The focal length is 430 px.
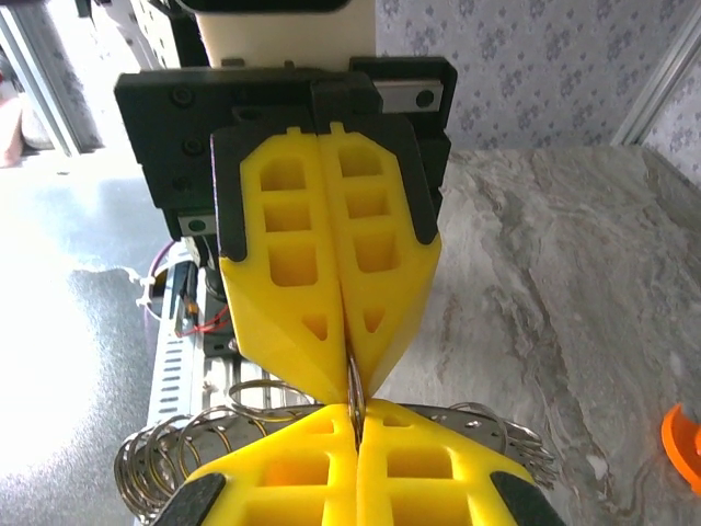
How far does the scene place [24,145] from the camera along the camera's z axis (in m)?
0.663

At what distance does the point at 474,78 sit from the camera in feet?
2.351

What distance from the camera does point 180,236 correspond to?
0.159 meters

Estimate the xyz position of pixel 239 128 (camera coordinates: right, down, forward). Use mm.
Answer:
(-28, -34, 108)

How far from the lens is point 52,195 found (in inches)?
23.82

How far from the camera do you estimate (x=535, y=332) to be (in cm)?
50.7

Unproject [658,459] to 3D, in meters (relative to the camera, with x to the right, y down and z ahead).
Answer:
(0.301, 0.193, 0.416)

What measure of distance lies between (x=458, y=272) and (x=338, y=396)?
494mm

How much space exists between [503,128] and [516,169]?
120mm

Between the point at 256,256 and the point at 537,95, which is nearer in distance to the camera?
the point at 256,256

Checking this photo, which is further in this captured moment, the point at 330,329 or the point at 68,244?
the point at 68,244

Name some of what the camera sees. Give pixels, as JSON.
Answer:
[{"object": "thin silver keyring", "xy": [356, 386]}]

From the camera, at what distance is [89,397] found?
1.376ft

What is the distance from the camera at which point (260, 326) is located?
9.2cm

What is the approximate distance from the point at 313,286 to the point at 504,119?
0.803 meters

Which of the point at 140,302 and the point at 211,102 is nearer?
the point at 211,102

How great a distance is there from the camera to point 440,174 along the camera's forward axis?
156 mm

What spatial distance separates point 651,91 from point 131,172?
36.39 inches
